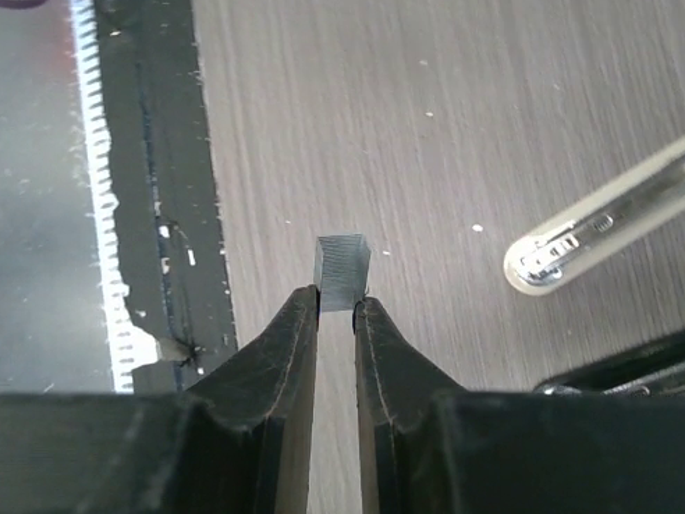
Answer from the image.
d_depth(pixel (616,156), pixel (369,401)): 23.0 cm
depth reading for pixel (170,107): 43.9 cm
camera range to pixel (442,206): 35.2 cm
additional distance pixel (98,98) beyond pixel (326,497): 8.1 cm
pixel (170,107)–pixel (616,156) distance: 33.0 cm
